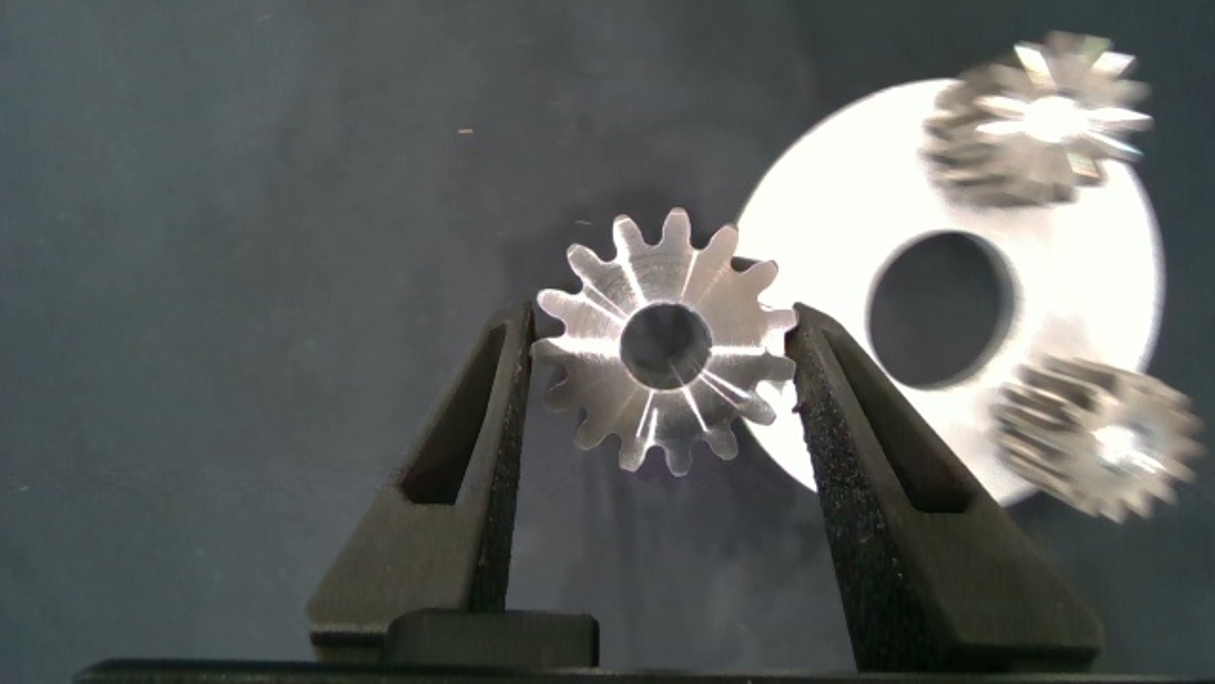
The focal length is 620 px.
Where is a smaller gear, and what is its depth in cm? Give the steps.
Location: (1035, 116)
Endpoints: (1003, 61), (1074, 193)
Span in pixels = √((1074 - 1003)² + (193 - 61)²) = 150 px
Physical span ≈ 4.3 cm
Distance = focal length × physical span / span in pixels = 620 × 4.3 / 150 = 17.8 cm
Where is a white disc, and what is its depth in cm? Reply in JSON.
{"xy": [845, 206], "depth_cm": 19.2}
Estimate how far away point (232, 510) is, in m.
0.199
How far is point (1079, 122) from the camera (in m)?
0.172
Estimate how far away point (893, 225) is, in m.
0.194
